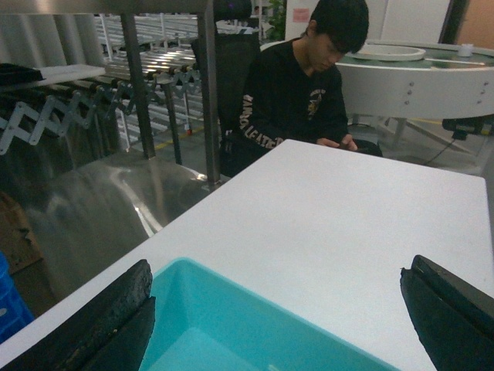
finger-to-light turquoise smooth-walled plastic box gap:
26.4 cm.
